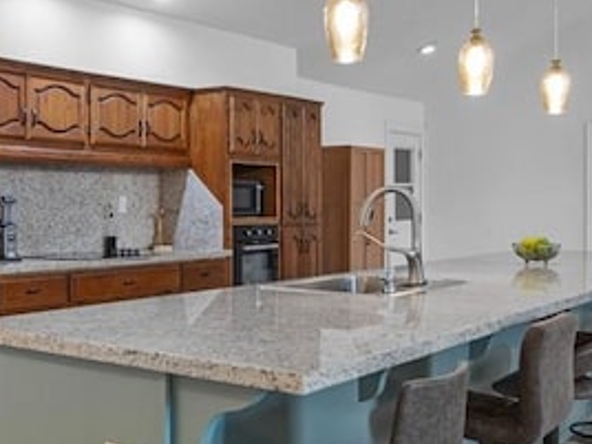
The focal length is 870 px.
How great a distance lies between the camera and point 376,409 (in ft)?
9.76

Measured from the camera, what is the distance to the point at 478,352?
3.46 meters

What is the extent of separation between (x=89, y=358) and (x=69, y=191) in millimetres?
3507

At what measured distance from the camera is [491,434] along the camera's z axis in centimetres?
269

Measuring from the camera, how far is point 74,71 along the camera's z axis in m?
5.06

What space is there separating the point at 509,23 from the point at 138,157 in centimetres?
447

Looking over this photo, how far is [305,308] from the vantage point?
2836 millimetres

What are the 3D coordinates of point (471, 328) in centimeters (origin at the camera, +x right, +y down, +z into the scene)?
(47, 29, 250)

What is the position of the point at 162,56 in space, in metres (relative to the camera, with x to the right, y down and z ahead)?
(-0.91, -1.12, 5.82)

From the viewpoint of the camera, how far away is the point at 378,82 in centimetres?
928

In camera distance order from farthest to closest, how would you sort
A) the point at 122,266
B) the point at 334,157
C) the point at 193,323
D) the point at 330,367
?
the point at 334,157, the point at 122,266, the point at 193,323, the point at 330,367

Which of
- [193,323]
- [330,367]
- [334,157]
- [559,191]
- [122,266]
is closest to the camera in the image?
[330,367]

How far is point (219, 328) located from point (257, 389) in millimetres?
507

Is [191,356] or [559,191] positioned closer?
[191,356]

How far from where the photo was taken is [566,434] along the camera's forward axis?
196 inches

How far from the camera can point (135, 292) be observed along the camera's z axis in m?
5.06

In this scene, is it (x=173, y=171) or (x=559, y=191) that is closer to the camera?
(x=173, y=171)

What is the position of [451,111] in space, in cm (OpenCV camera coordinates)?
(171, -125, 1020)

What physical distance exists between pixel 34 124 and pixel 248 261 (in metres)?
1.98

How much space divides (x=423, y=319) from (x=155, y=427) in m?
0.93

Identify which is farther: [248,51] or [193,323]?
[248,51]

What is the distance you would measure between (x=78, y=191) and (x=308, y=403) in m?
3.31

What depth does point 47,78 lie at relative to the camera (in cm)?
487
